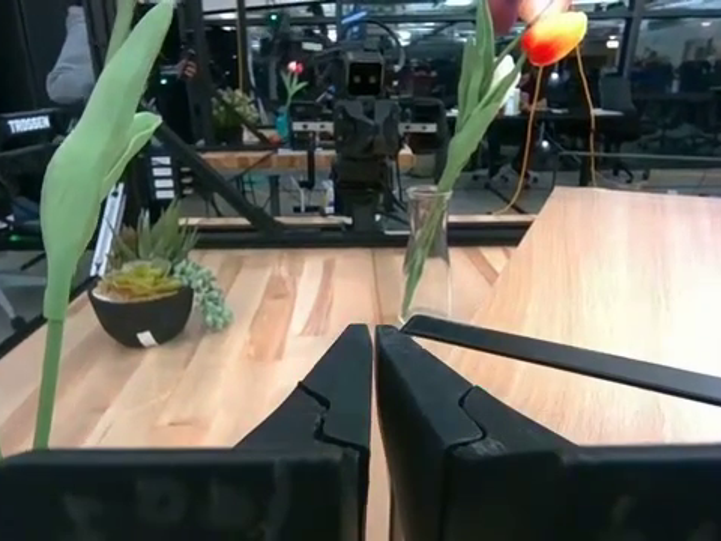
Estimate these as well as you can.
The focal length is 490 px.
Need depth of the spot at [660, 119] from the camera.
4.297 meters

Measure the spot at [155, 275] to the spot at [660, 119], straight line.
4.905 meters

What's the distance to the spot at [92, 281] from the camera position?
0.633 meters

